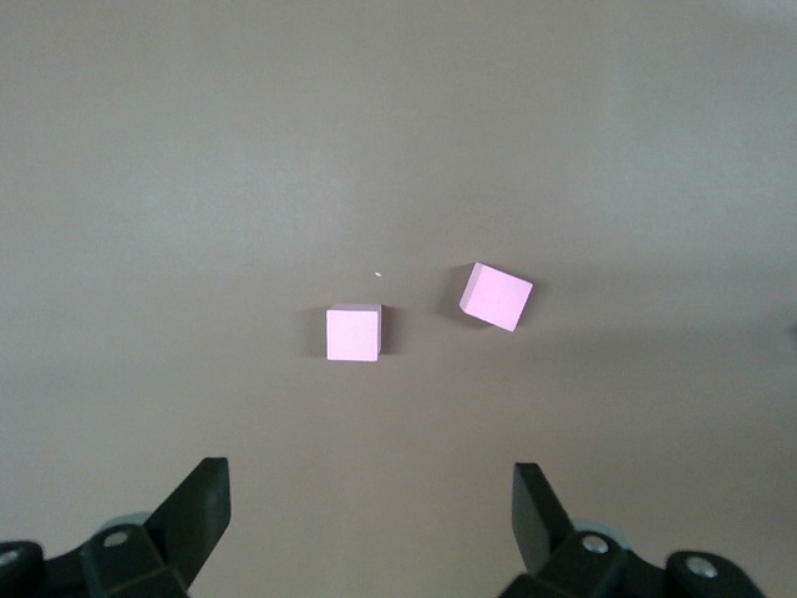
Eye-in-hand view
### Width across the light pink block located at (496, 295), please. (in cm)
6.9 cm

